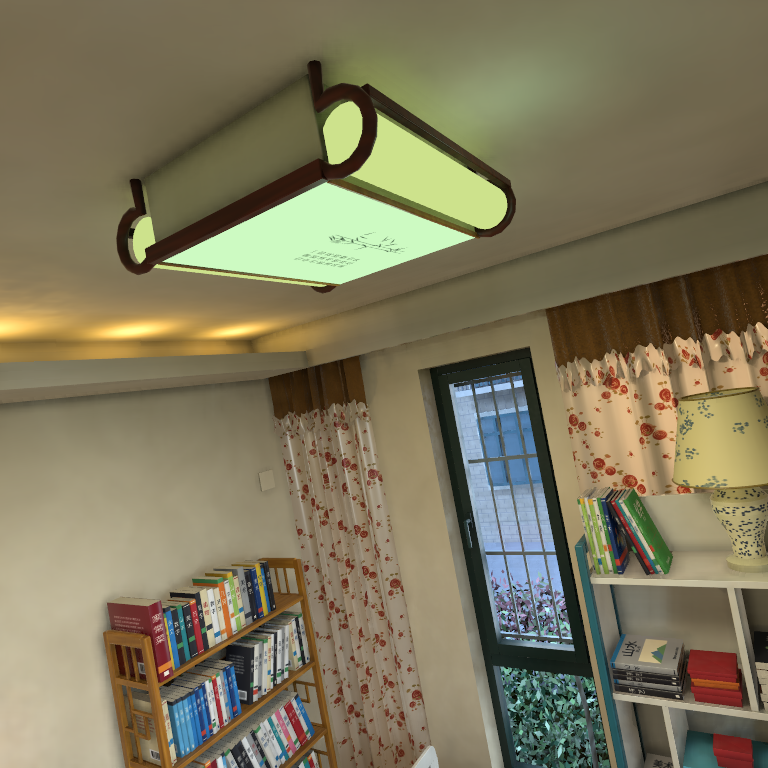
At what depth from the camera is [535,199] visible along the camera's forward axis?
1.337 meters

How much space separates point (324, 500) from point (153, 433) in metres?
0.894

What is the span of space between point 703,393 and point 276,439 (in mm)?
1888

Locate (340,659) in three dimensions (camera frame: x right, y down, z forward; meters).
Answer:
(-0.214, 1.354, 2.683)

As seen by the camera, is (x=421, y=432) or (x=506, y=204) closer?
(x=506, y=204)

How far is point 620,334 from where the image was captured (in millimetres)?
1891

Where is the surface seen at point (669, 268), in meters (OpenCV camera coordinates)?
(0.894, -0.362, 1.709)

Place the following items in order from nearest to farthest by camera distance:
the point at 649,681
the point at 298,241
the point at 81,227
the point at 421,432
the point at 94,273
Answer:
1. the point at 298,241
2. the point at 81,227
3. the point at 94,273
4. the point at 649,681
5. the point at 421,432

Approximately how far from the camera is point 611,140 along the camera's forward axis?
1061mm

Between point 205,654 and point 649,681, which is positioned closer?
point 649,681

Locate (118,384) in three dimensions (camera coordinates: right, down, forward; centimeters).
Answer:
(-89.9, 0.2, 184.7)

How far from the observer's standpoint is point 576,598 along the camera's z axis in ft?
7.350

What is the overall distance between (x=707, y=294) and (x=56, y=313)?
199.9 centimetres

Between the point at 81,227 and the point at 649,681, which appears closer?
the point at 81,227

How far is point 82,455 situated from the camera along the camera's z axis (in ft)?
6.427

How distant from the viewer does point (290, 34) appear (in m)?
0.602

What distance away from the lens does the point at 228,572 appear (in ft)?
6.934

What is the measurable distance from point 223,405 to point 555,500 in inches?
59.90

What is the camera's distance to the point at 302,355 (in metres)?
2.517

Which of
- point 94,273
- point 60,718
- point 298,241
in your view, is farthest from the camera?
point 60,718

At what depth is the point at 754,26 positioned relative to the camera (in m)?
0.756

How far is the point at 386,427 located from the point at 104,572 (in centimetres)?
126.9

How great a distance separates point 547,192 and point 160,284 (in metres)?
1.023
